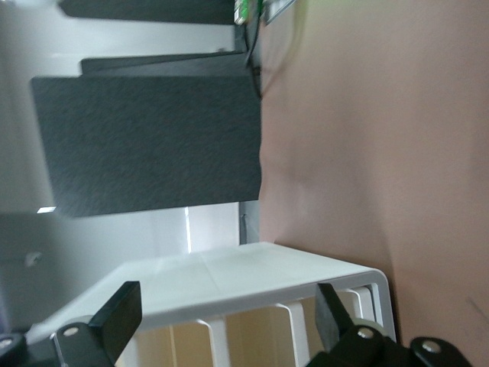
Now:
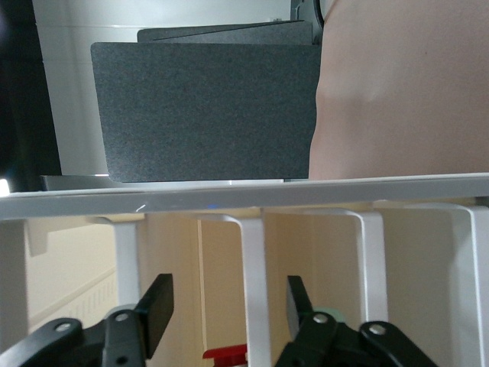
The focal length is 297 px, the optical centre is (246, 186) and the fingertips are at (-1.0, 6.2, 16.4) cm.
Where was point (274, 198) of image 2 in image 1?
[230, 305]
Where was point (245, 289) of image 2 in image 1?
out of view
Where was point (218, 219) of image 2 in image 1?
[190, 322]
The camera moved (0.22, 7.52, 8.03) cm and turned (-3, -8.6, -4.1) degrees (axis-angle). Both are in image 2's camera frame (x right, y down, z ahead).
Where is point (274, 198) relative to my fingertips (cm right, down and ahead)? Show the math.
In image 1: (230, 305)
Lens distortion: small
With the camera's turn undone = (230, 305) rotated by (3, 8.6, 4.1) degrees = (267, 288)
Parallax in y = 288 - 198 = 90 px
Pixels from centre = 288 - 186 = 102 px
Depth = (focal length · move down - pixels from centre · move ahead) / parallax = (297 · 7.52 - 102 · 8.03) / 90 = (2233.44 - 819.06) / 90 = 1414.38 / 90 = 15.7 cm
Right of the camera = (x - centre x) · depth / focal length = (274 - 246) · 15.7 / 297 = 1.5 cm
Down from the camera = (y - centre y) · depth / focal length = (198 - 186) · 15.7 / 297 = 0.6 cm
Offset = (right, down, depth) - fingertips = (1.5, 0.6, 15.7) - (-1.0, 6.2, 16.4) = (2.5, -5.6, -0.7) cm
Between the fingers? no
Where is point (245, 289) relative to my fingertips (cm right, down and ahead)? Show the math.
In image 1: out of view, so can't triangulate
Depth ≈ 15.5 cm
Right of the camera = (x - centre x) · depth / focal length = (245 - 246) · 15.5 / 297 = -0.1 cm
Down from the camera = (y - centre y) · depth / focal length = (289 - 186) · 15.5 / 297 = 5.4 cm
Offset = (right, down, depth) - fingertips = (-0.1, 5.4, 15.5) - (-1.0, 6.2, 16.4) = (0.9, -0.8, -0.9) cm
Between the fingers? yes
